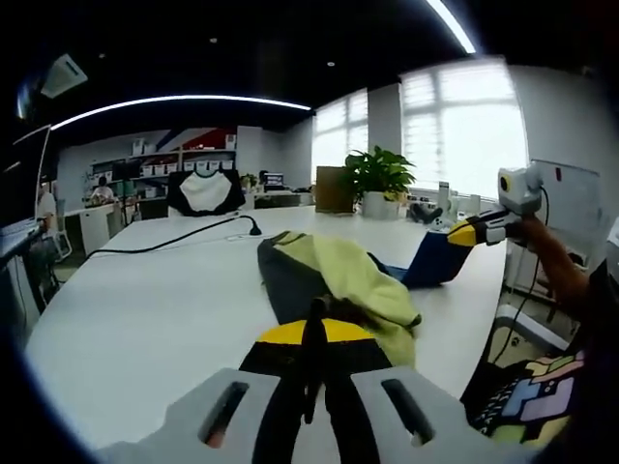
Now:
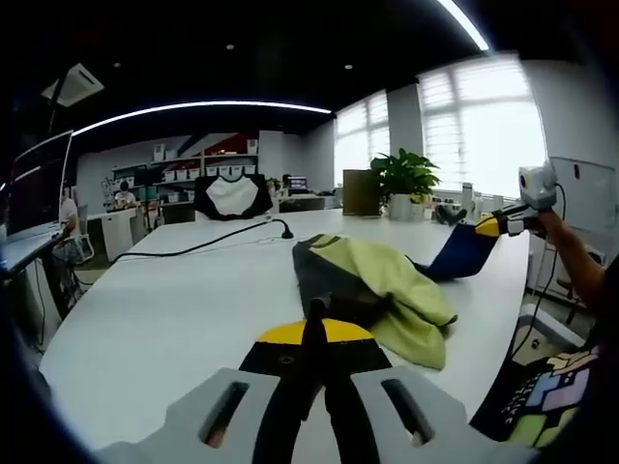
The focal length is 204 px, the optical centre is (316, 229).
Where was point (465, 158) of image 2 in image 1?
[444, 157]
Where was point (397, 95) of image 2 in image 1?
[378, 94]
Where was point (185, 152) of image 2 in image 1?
[163, 146]
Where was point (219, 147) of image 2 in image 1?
[197, 142]
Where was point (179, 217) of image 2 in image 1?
[154, 213]
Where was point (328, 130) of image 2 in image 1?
[307, 127]
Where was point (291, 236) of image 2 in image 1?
[259, 233]
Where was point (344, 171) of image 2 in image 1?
[318, 168]
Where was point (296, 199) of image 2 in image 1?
[272, 196]
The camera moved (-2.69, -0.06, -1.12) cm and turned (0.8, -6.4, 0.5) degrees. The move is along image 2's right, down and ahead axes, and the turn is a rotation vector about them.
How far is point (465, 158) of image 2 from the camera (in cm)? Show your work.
Same point in image 1: (444, 157)
Lens distortion: too large to triangulate
Depth by eye ≈ 186.0 cm
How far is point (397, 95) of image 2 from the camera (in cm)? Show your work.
Same point in image 1: (378, 94)
Lens distortion: too large to triangulate
Depth by eye ≈ 249.1 cm
